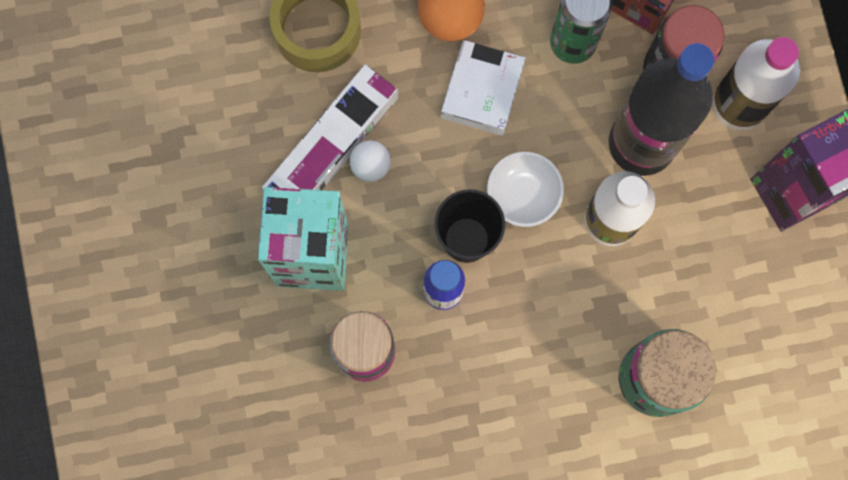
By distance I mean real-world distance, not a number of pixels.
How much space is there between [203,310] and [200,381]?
0.077 metres

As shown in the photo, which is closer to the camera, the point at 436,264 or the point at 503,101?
the point at 436,264

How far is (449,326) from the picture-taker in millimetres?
1473

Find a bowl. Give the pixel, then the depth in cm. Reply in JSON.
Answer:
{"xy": [526, 188], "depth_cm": 149.6}

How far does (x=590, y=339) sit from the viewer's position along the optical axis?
1.471 metres

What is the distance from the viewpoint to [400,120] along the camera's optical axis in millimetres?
1513

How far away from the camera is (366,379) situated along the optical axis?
4.680ft

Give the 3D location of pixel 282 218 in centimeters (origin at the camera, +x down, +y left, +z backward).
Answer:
(-2.1, 13.5, -130.4)

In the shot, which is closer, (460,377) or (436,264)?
(436,264)

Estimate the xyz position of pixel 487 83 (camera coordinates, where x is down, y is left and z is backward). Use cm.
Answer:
(-17.1, -6.9, -149.1)

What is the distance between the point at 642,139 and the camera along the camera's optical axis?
4.507 feet

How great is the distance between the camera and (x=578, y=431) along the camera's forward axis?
145.4 cm

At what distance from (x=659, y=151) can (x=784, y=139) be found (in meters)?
0.199

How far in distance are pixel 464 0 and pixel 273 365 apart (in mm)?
443

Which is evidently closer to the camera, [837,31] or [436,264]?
[436,264]

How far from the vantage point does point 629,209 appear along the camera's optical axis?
1366 millimetres

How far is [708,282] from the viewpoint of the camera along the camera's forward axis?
148.3 centimetres

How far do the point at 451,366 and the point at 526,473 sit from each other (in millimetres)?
138
